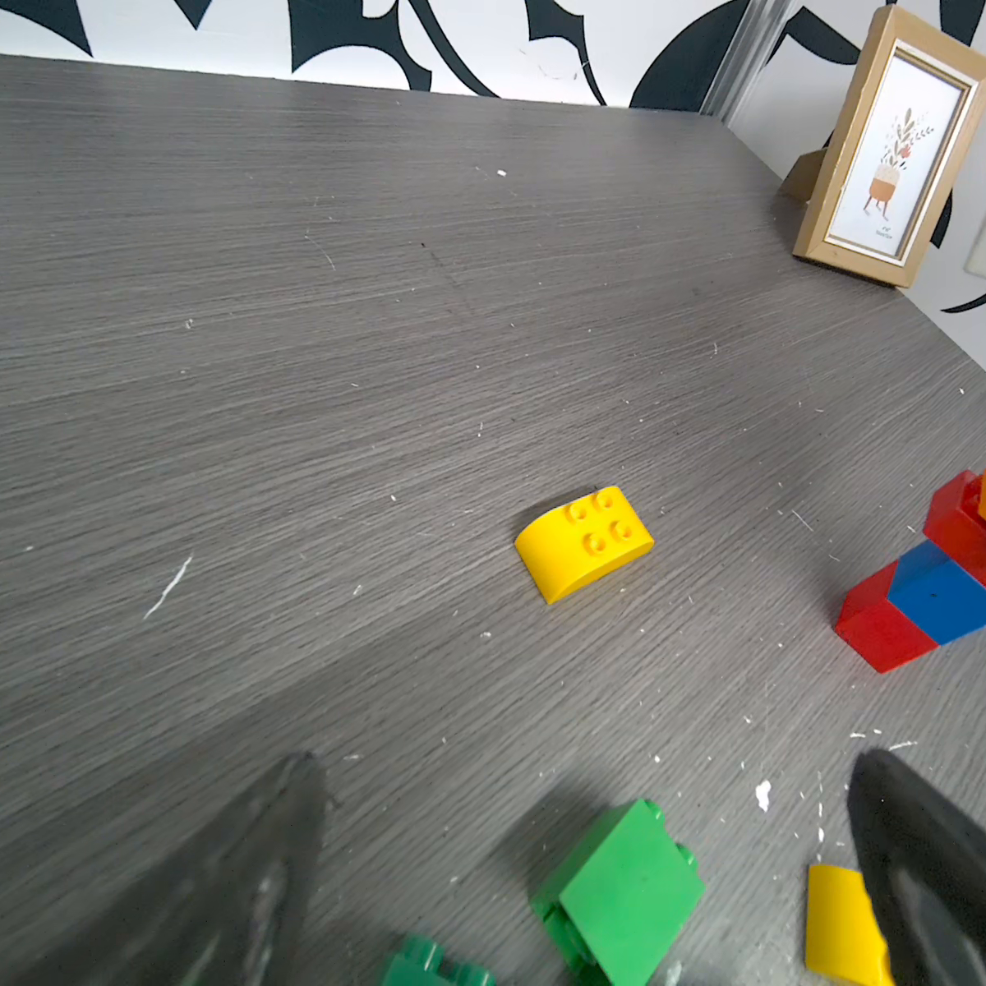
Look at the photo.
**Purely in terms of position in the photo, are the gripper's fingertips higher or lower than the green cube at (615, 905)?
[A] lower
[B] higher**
[B] higher

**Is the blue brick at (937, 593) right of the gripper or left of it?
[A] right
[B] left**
[A] right

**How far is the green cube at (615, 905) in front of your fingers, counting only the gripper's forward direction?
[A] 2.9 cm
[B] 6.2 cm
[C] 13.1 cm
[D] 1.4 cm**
[A] 2.9 cm

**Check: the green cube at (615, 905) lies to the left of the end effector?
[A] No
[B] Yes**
[A] No

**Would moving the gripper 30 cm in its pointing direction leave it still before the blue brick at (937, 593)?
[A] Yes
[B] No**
[B] No

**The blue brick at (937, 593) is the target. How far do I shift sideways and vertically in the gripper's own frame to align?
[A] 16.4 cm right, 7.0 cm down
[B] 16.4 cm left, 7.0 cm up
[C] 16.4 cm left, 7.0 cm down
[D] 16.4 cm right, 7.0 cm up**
[A] 16.4 cm right, 7.0 cm down

